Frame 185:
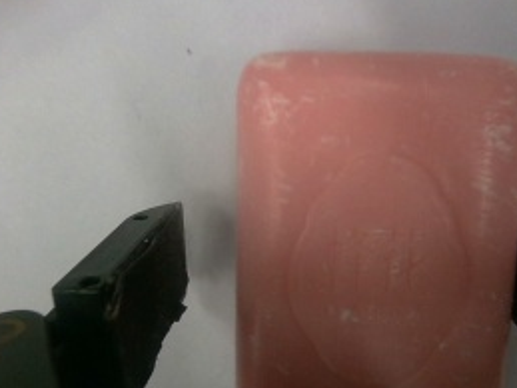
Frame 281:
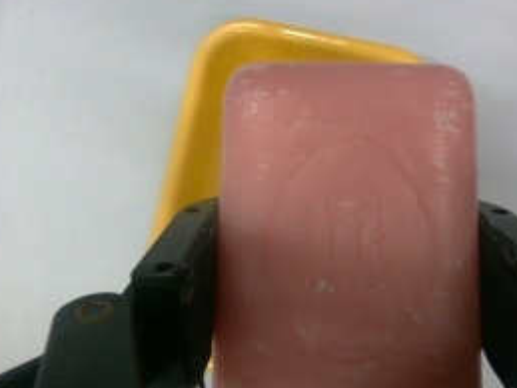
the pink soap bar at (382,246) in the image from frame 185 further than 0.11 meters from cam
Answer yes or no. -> No
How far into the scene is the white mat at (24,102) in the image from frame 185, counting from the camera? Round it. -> About 0.11 meters from the camera.
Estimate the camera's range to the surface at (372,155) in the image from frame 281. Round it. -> That's 0.07 meters.
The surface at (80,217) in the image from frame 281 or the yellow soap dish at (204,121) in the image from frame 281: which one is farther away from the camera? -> The surface at (80,217) in the image from frame 281 is farther.
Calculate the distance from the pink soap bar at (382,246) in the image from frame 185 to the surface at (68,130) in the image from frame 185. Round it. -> Looks like 0.08 meters.
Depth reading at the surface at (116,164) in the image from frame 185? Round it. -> Depth: 0.11 meters.
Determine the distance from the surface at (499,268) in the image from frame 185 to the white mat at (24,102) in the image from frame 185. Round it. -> approx 0.11 meters
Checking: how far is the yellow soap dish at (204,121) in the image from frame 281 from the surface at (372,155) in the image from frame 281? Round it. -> 0.11 meters or so.
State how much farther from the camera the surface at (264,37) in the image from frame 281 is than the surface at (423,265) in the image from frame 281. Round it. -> 0.09 meters farther.
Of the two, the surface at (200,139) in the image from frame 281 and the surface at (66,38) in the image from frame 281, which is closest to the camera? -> The surface at (200,139) in the image from frame 281 sits closer.
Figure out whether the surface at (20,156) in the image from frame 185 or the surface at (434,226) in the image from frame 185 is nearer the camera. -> It looks like the surface at (434,226) in the image from frame 185 is nearer.
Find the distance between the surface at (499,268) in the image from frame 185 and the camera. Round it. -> It's roughly 0.07 meters from the lens.
